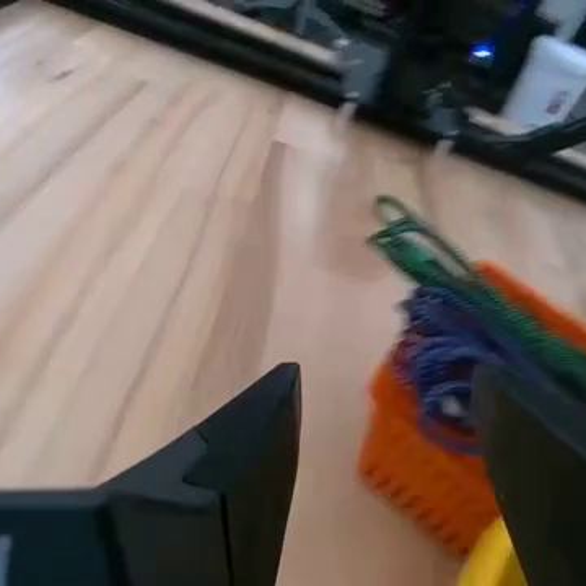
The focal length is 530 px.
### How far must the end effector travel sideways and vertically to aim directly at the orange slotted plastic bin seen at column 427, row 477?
0.9 in right, 3.4 in down

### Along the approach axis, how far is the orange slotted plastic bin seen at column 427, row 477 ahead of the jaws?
3.1 in

